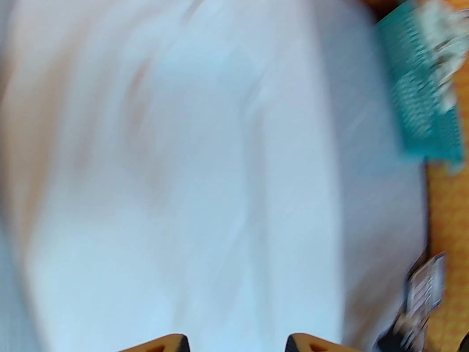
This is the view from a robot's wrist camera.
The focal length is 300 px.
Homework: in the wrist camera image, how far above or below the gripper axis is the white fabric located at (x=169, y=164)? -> Up by 0.5 cm
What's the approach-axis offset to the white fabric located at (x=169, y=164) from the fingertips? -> ~13.3 cm
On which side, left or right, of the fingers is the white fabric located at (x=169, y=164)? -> Left
